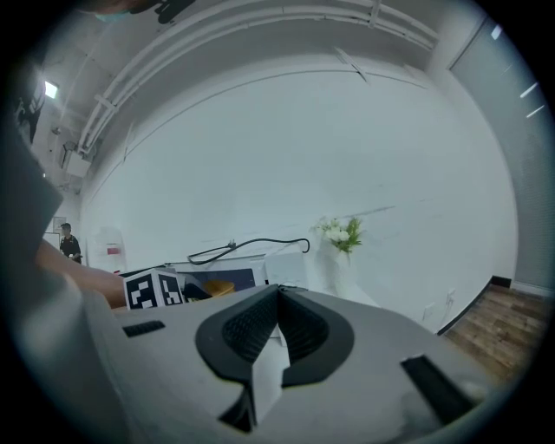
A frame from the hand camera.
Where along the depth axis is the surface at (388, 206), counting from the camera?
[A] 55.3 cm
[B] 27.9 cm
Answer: [A]
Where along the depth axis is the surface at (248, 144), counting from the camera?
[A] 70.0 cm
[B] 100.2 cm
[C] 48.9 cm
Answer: [A]
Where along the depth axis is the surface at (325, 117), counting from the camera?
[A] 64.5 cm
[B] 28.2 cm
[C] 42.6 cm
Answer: [A]
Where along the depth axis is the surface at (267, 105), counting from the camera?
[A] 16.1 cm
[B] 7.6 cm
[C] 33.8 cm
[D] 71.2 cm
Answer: [D]
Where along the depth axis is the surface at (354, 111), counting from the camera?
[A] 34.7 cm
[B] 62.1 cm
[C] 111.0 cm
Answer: [B]
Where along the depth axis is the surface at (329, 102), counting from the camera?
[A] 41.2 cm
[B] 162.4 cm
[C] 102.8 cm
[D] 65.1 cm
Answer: [D]
